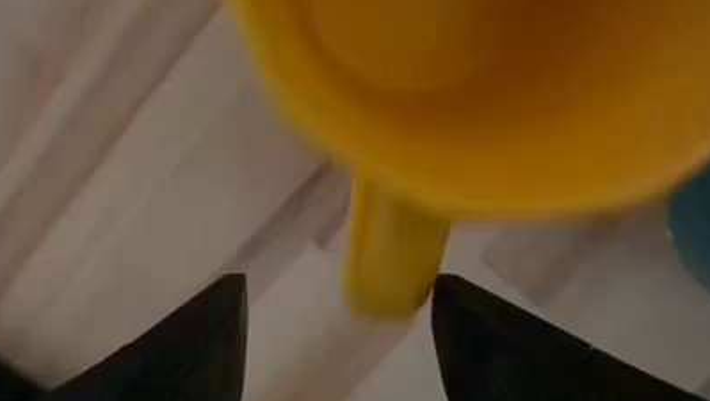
camera depth of the spot at (531,40): 0.162 m
depth of the spot at (137,300): 0.174 m
the spot at (9,385) observed depth: 0.174 m
real distance the spot at (531,40) to the spot at (9,385): 0.190 m
